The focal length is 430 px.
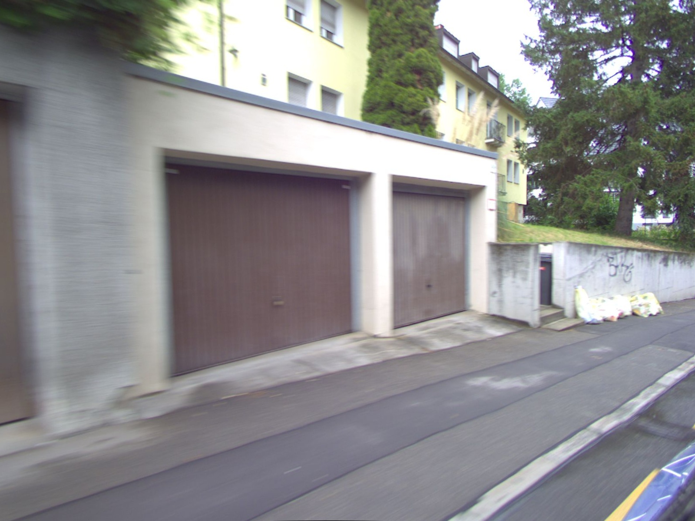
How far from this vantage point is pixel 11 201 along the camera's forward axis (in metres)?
3.03

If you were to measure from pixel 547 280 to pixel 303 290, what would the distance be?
239 inches

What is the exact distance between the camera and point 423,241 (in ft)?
24.2

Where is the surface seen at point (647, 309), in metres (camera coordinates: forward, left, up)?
(10.16, -6.84, -1.07)

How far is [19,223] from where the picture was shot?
10.1ft

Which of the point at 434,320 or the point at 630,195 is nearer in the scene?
the point at 434,320

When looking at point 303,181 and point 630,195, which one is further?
point 630,195

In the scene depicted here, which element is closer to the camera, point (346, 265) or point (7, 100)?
point (7, 100)

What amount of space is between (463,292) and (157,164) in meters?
6.09

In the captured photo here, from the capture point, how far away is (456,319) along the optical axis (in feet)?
25.2

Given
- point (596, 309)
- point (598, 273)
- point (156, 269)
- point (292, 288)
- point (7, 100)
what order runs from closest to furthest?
1. point (7, 100)
2. point (156, 269)
3. point (292, 288)
4. point (596, 309)
5. point (598, 273)

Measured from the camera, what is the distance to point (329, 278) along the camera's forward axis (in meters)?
5.88

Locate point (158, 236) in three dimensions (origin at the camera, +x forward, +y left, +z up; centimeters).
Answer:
(421, 188, 23)

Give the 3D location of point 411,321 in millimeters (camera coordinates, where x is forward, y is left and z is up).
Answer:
(7161, -1047, -961)

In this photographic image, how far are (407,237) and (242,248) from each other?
3.09 meters

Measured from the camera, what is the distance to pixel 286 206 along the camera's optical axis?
210 inches

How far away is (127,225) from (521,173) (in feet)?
100

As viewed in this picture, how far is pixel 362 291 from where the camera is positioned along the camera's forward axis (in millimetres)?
6300

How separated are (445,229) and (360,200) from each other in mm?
2262

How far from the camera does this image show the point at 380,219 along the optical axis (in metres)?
6.19

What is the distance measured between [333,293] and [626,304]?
25.5 feet

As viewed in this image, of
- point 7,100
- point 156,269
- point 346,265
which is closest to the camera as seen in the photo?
point 7,100

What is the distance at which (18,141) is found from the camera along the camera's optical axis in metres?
3.03
